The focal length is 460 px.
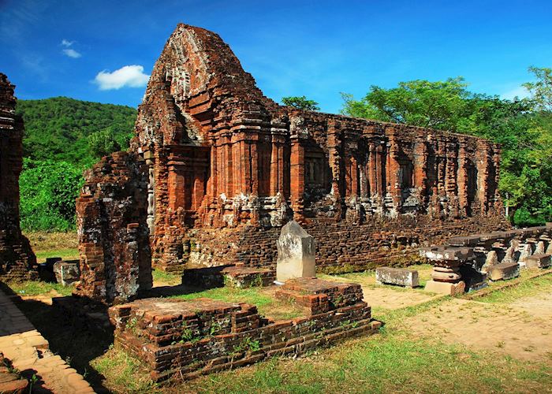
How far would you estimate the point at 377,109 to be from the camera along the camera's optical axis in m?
37.0

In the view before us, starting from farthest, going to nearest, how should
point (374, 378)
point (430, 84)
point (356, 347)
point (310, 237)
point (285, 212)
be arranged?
1. point (430, 84)
2. point (285, 212)
3. point (310, 237)
4. point (356, 347)
5. point (374, 378)

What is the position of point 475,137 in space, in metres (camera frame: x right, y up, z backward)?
(9.83, 2.94, -22.61)

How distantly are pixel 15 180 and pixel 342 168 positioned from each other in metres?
10.2

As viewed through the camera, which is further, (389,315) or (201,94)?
(201,94)

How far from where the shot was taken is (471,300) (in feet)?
36.2

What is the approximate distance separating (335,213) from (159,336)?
34.6 feet

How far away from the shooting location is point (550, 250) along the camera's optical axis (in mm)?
18766

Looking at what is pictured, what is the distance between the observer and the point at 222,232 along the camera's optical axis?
13.7 metres

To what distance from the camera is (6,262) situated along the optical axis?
11625 mm

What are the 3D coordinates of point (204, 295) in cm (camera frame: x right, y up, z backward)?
(-150, -208, -962)

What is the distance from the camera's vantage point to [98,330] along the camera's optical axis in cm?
720

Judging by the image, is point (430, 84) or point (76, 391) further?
point (430, 84)

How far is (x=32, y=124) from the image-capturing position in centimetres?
5703

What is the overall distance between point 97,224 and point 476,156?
64.5 feet

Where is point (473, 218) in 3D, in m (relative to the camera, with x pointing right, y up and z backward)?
(9.25, -1.02, -21.45)

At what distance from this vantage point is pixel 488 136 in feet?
108

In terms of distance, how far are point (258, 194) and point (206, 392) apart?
863 centimetres

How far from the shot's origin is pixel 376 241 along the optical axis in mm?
16578

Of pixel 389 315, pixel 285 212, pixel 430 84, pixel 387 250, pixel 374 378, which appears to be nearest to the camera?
pixel 374 378

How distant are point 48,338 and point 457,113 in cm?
3397

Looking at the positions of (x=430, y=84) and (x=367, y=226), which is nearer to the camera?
(x=367, y=226)

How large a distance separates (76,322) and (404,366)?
17.7ft
